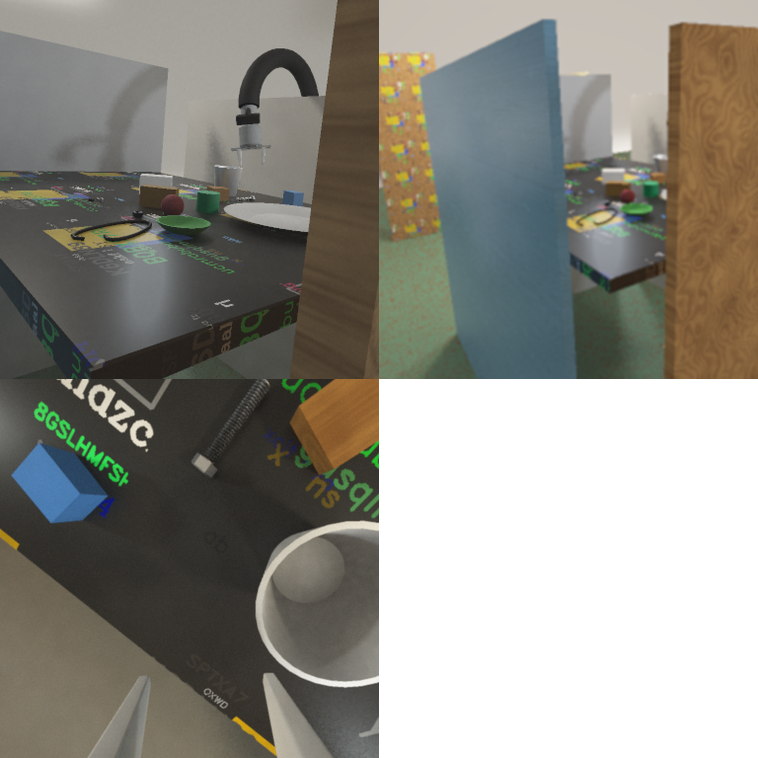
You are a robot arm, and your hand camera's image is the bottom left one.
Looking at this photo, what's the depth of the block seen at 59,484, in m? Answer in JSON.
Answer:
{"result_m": 0.172}
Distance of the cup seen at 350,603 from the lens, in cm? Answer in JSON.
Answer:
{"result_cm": 16.0}
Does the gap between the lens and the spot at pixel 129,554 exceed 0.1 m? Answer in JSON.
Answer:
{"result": true}
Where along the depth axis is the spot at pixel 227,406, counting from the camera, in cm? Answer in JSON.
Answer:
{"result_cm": 17.1}
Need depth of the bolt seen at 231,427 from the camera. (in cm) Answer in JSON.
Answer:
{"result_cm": 16.3}
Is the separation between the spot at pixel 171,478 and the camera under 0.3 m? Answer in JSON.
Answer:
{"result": true}
